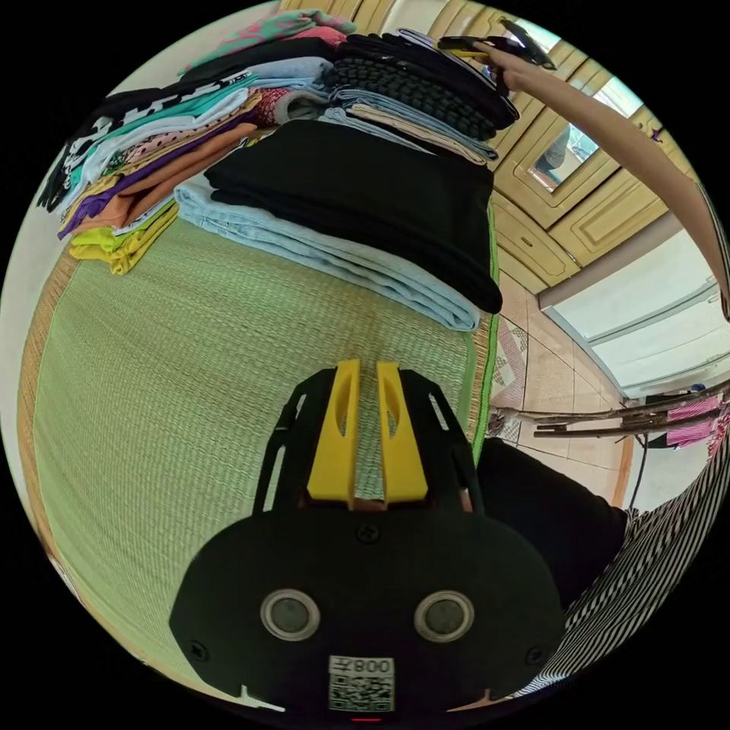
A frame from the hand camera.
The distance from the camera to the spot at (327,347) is 0.195 m.
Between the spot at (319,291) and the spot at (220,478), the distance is 0.204 m.
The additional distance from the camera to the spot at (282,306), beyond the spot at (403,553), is 0.153 m.
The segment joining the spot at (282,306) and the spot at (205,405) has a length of 0.121 m.
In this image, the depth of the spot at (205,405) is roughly 0.162 m.
